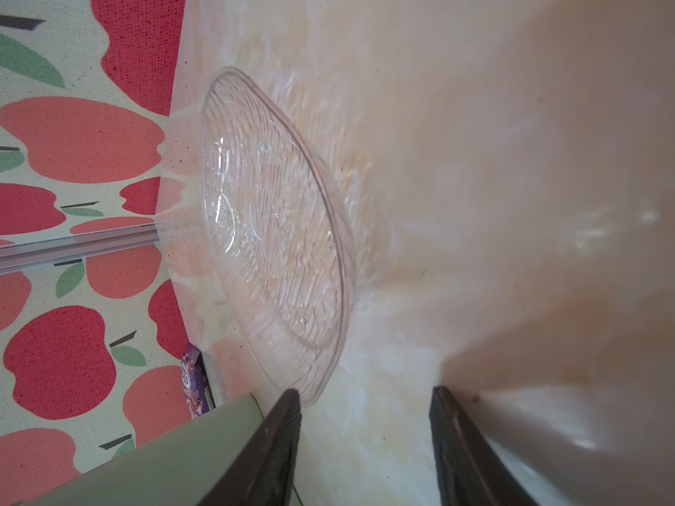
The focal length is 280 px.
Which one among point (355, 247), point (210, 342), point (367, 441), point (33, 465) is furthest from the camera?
point (33, 465)

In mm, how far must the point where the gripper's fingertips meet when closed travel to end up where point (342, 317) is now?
44

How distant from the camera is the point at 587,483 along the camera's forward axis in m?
0.066

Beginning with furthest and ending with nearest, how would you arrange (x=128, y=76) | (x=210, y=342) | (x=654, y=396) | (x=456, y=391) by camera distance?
(x=210, y=342)
(x=128, y=76)
(x=456, y=391)
(x=654, y=396)

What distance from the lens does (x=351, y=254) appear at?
0.394 feet

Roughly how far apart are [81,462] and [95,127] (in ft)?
1.853

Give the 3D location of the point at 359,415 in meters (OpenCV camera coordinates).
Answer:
(0.012, 0.076, 0.145)

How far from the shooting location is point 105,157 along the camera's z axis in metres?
0.389

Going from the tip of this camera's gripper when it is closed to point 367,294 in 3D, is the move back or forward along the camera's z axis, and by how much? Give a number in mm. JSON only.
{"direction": "forward", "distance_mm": 22}

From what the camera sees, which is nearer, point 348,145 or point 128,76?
point 348,145

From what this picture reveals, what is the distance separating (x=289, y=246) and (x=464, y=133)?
0.373 feet

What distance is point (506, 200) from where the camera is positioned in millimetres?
66

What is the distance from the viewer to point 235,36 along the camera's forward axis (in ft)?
0.518

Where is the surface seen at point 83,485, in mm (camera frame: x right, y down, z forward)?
(-180, 155, 228)

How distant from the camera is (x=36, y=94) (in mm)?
276

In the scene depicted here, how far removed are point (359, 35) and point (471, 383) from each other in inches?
4.37

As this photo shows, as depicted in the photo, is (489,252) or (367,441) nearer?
(489,252)

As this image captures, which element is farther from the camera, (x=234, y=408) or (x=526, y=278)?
(x=234, y=408)

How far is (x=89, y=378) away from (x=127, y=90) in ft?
1.790

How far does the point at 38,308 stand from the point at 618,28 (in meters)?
0.813

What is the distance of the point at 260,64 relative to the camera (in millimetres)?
143

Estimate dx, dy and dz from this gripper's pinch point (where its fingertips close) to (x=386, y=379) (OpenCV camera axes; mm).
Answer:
(13, 4, 25)

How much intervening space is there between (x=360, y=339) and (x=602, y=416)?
0.085m

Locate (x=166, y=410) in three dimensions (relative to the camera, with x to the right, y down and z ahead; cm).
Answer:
(-35.5, 30.8, 64.4)

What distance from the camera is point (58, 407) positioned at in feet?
1.862

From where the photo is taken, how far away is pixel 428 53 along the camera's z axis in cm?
7.3

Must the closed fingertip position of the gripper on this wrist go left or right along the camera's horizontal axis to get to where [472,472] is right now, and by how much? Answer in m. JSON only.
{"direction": "right", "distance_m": 0.021}
